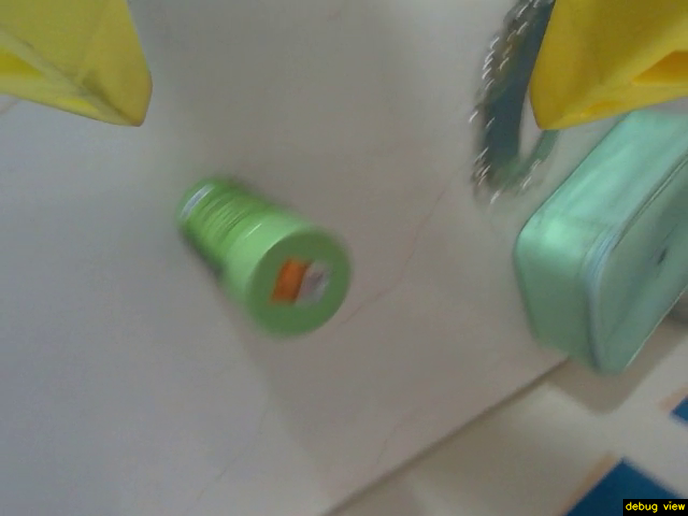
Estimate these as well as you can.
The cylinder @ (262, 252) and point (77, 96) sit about 91 millimeters from each other.
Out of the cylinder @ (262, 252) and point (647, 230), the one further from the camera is point (647, 230).
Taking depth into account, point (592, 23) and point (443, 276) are 333 millimeters apart.
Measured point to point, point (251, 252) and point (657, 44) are 136 millimeters apart.
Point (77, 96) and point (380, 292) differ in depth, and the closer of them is point (77, 96).
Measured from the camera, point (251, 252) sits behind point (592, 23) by 92 millimeters.
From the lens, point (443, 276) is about 397 millimeters away.
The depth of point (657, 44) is 60 millimeters.
